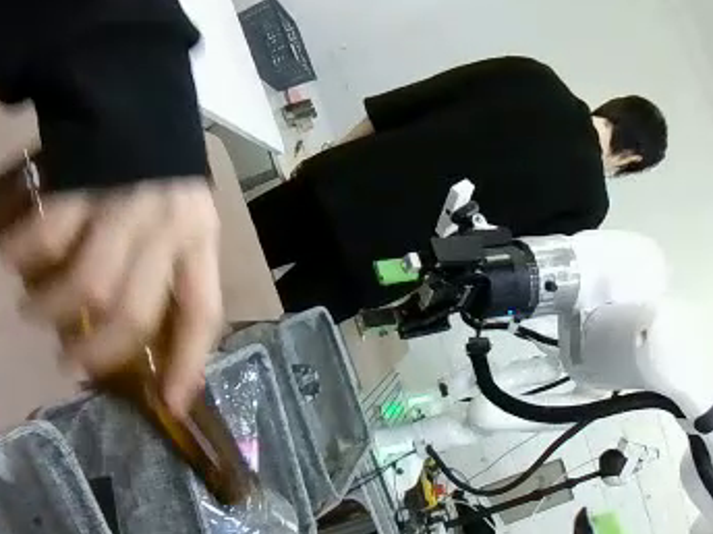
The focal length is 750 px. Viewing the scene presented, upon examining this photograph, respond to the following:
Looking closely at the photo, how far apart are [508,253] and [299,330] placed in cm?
45.3

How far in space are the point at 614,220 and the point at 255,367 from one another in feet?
9.646

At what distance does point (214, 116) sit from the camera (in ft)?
4.108

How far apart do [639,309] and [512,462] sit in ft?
7.755

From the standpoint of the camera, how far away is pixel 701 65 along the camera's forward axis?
10.476ft

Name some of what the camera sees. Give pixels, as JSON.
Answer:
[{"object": "Bottle basket", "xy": [27, 443]}, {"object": "brown bottle", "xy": [183, 433]}]

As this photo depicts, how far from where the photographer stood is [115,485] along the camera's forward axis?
460 millimetres

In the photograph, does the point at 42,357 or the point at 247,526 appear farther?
the point at 247,526

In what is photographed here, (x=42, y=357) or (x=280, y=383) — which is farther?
(x=280, y=383)

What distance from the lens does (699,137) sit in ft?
10.668

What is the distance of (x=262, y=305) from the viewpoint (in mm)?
1114

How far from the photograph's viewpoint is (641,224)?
3337mm

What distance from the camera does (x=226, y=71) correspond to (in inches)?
56.37

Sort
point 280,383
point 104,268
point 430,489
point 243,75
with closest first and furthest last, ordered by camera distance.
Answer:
point 104,268, point 280,383, point 243,75, point 430,489

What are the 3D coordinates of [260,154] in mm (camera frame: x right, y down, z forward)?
(-202, -241, 1571)

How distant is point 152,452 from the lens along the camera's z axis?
18.24 inches

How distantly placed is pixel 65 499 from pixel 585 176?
3.830ft

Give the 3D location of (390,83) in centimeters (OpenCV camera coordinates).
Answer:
(16.1, -86.0, 345.0)
